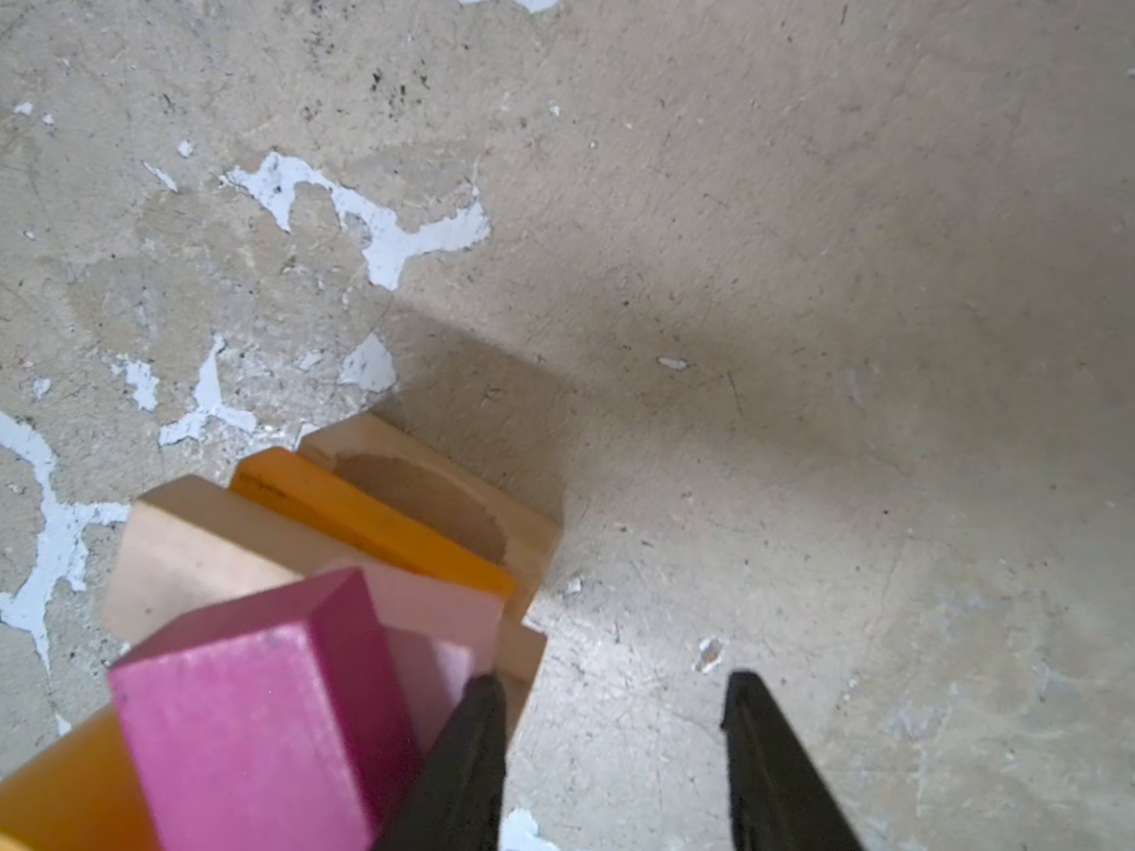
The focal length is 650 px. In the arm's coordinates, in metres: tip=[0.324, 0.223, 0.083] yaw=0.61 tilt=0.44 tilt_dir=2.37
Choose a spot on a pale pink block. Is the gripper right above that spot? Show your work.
Pale pink block: pixel (438, 608)
Spot straight below the gripper: (628, 549)
Error right in the image ~ -0.025 m
Error up in the image ~ 0.014 m, ignoring height (the point only appears below the landing spot because of the viewpoint)
Image right, in the arm's axes = (cos(yaw), sin(yaw)) = (cos(0.61), sin(0.61)) = (0.820, 0.573)
Image up, in the arm's axes = (-sin(yaw), cos(yaw)) = (-0.573, 0.820)
Move = error right * image right + error up * image up = -0.025 * (0.820, 0.573) + 0.014 * (-0.573, 0.820) = (-0.029, -0.003) m
Target = tip + move = (0.324, 0.223) + (-0.029, -0.003) = (0.295, 0.220) m
Length of the move = sqrt((-0.029)**2 + (-0.003)**2) = 0.029 m
Lined up (within 0.02 m)? 0.029 >= 0.02, so no
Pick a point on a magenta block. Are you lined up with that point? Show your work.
Magenta block: pixel (257, 731)
Spot straight below the gripper: (628, 549)
Error right in the image ~ -0.040 m
Error up in the image ~ 0.007 m, ignoring height (the point only appears below the landing spot because of the viewpoint)
Image right, in the arm's axes = (cos(yaw), sin(yaw)) = (cos(0.61), sin(0.61)) = (0.820, 0.573)
Image up, in the arm's axes = (-sin(yaw), cos(yaw)) = (-0.573, 0.820)
Move = error right * image right + error up * image up = -0.040 * (0.820, 0.573) + 0.007 * (-0.573, 0.820) = (-0.037, -0.017) m
Target = tip + move = (0.324, 0.223) + (-0.037, -0.017) = (0.287, 0.206) m
Length of the move = sqrt((-0.037)**2 + (-0.017)**2) = 0.041 m
Lined up (within 0.02 m)? 0.041 >= 0.02, so no
